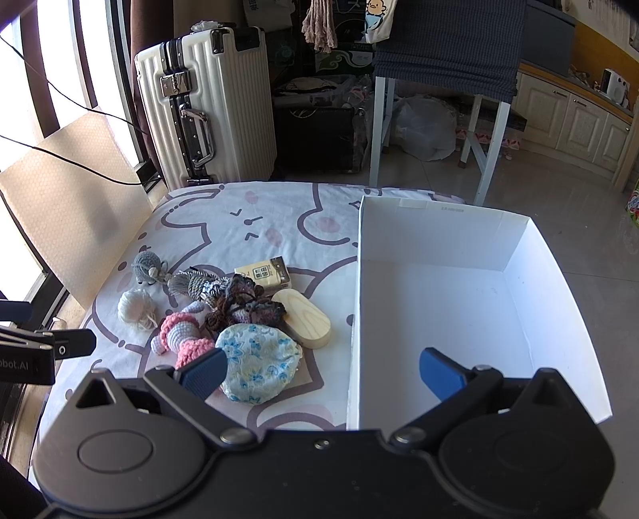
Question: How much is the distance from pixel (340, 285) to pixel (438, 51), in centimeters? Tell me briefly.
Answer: The actual distance between pixel (340, 285) and pixel (438, 51) is close to 59.3 cm.

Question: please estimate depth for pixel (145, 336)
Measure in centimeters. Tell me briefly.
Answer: The distance from the camera to pixel (145, 336) is 36.5 cm.

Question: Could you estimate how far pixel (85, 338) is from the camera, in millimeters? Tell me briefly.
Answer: Pixel (85, 338) lies at roughly 148 mm from the camera.

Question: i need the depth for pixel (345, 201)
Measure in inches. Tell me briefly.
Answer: Pixel (345, 201) appears at a camera distance of 22.5 in.

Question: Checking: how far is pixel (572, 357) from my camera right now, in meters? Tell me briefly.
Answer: From where the picture was taken, pixel (572, 357) is about 0.243 m away.

